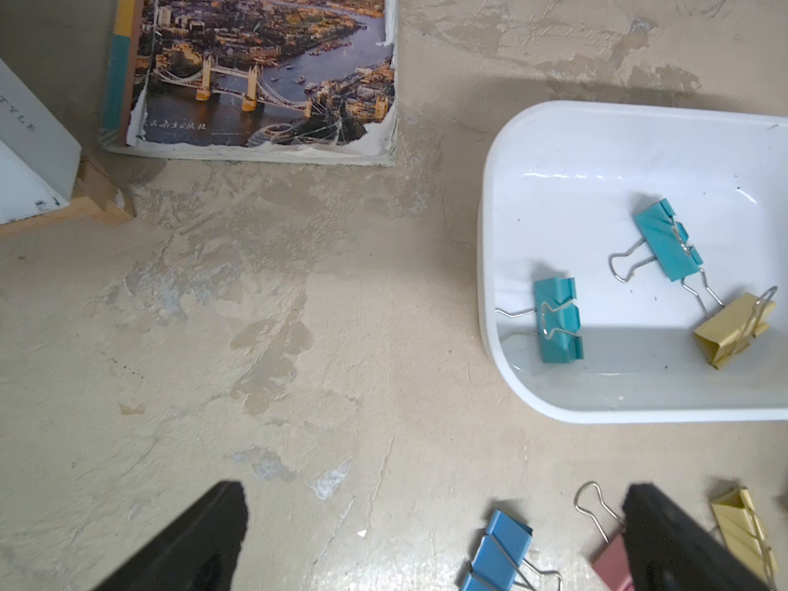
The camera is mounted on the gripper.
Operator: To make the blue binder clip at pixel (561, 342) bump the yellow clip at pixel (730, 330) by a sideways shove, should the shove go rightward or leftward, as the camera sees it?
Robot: rightward
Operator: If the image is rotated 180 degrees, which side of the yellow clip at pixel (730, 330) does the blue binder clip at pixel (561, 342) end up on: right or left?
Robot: right
